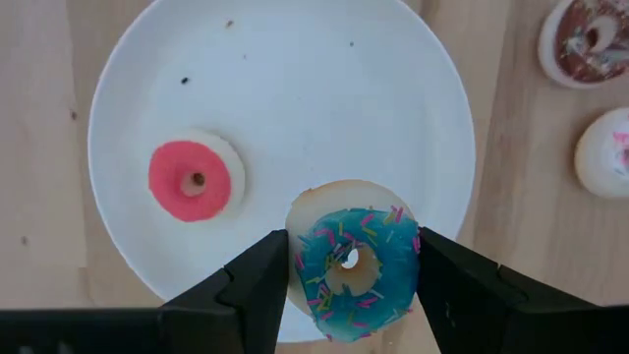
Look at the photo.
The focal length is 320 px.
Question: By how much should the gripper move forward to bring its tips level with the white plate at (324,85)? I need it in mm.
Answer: Estimated 81 millimeters.

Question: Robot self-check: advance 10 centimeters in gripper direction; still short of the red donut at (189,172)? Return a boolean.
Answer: False

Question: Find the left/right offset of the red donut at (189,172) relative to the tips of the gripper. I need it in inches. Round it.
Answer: Just about 3 inches to the left.

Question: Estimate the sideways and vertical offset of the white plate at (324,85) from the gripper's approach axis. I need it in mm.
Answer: It's 6 millimeters to the left and 45 millimeters up.

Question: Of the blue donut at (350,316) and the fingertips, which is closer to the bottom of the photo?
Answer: The blue donut at (350,316) is closer to the bottom edge than the fingertips.

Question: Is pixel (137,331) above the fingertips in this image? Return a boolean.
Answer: False.

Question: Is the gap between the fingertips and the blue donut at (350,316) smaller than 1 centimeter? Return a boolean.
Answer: False

